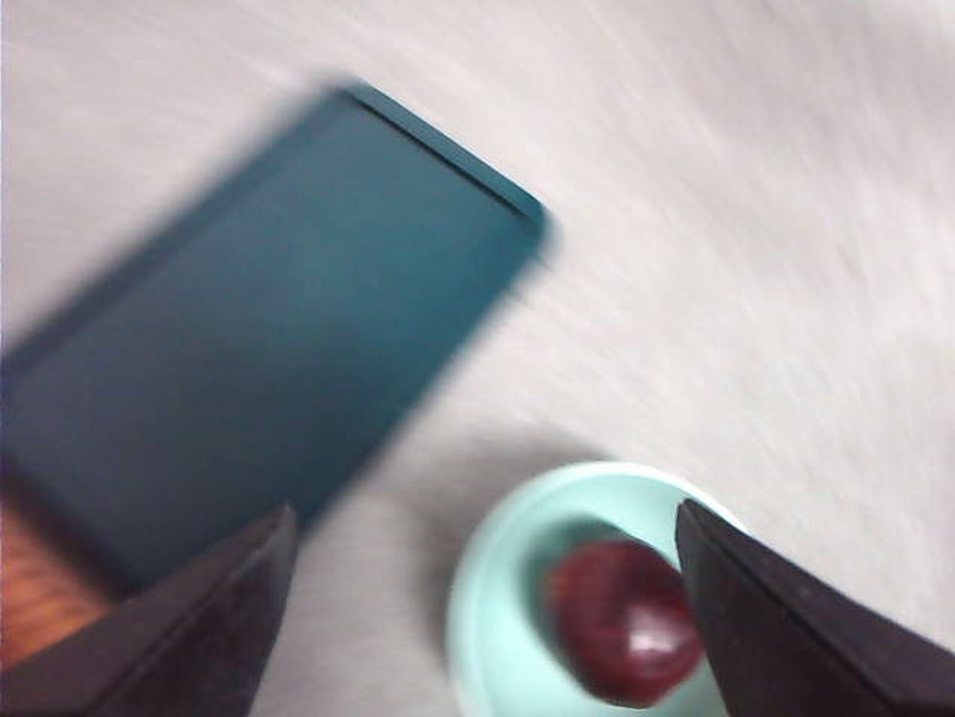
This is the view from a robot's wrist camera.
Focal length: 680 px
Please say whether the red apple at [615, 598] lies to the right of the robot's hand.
Yes
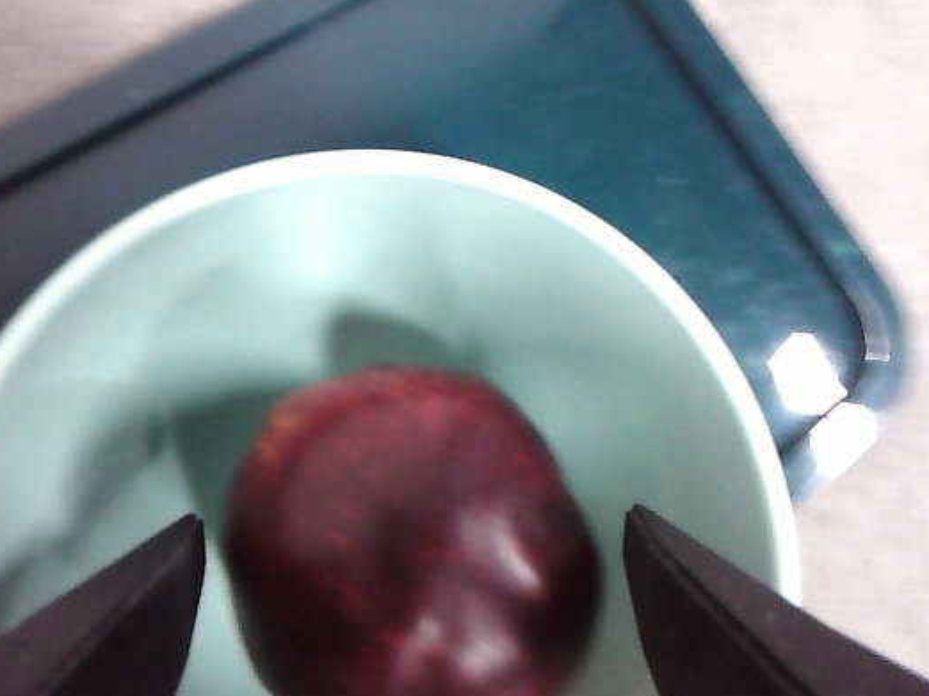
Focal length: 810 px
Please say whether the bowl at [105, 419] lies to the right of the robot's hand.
No
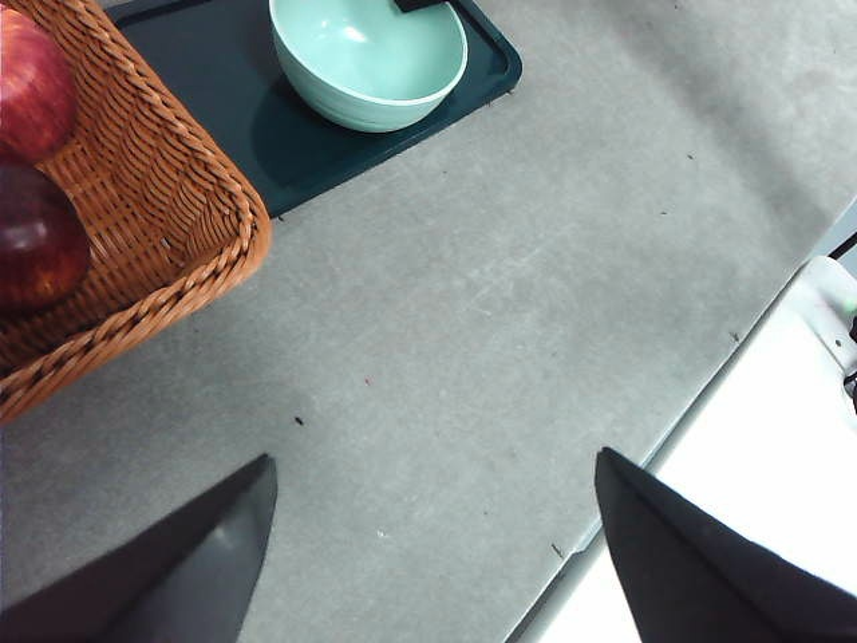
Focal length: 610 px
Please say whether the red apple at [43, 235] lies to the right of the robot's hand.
No
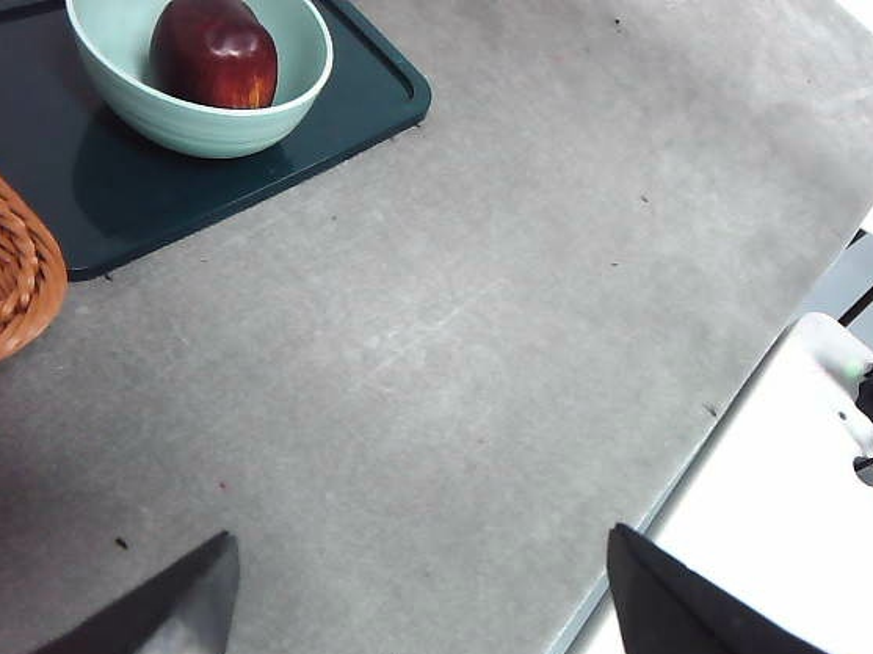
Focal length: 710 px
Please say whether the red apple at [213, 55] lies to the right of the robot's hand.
No
